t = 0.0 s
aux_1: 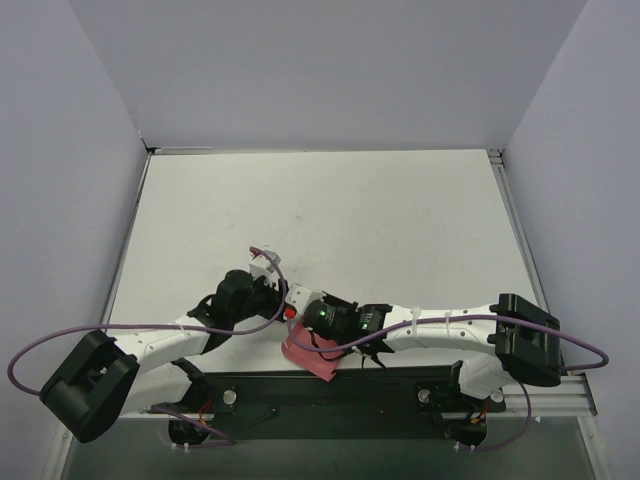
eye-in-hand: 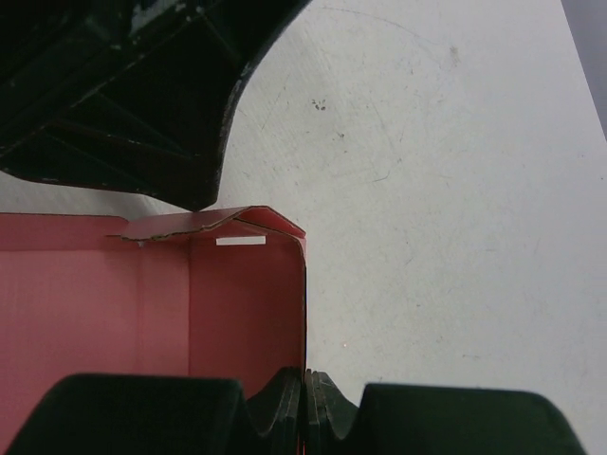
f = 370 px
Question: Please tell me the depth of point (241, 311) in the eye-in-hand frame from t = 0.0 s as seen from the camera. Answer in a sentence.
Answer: It's about 166 mm away.

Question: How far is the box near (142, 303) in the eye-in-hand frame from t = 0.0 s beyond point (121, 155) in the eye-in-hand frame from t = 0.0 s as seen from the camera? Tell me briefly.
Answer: Approximately 66 mm.

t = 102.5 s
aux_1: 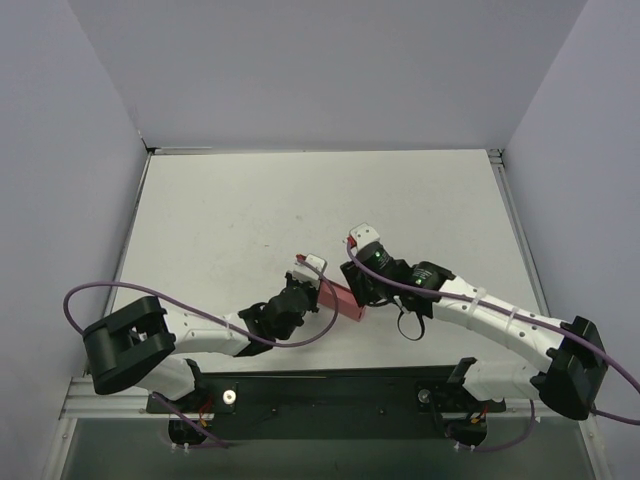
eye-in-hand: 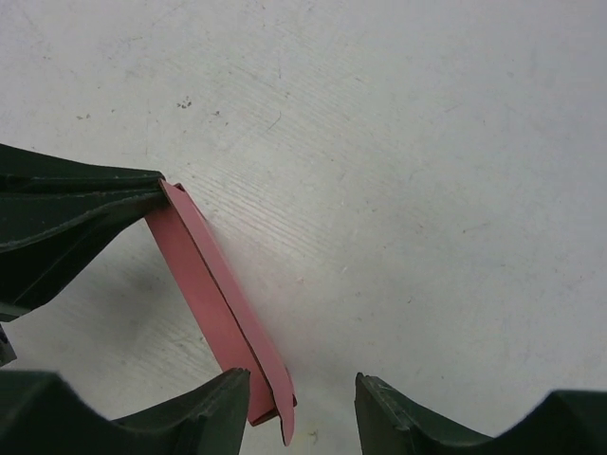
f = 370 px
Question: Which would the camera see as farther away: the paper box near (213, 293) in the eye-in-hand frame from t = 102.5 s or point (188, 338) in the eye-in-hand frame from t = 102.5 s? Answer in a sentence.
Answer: I'd go with point (188, 338) in the eye-in-hand frame from t = 102.5 s.

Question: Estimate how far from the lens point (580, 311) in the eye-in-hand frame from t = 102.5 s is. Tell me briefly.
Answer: Close to 277 mm.

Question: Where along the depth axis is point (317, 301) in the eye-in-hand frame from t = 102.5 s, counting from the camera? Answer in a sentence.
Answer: That's 269 mm.

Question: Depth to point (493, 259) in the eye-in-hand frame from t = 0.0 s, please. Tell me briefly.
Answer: Somewhere near 352 mm.

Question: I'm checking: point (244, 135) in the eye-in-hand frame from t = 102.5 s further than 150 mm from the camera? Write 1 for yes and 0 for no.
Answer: 1

